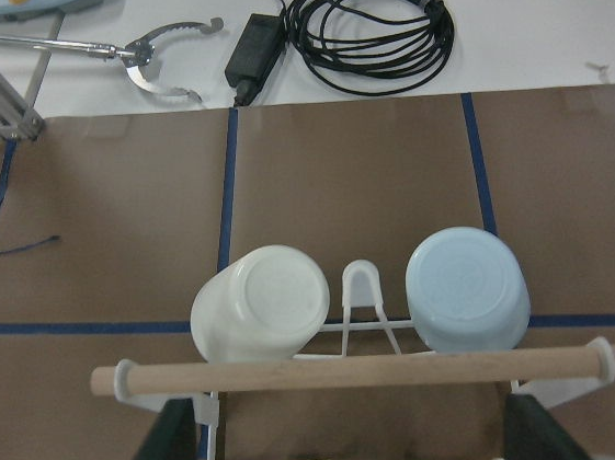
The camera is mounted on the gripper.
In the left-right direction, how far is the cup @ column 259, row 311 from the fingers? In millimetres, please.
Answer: 39 to the left
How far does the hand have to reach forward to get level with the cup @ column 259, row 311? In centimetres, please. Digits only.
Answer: 11
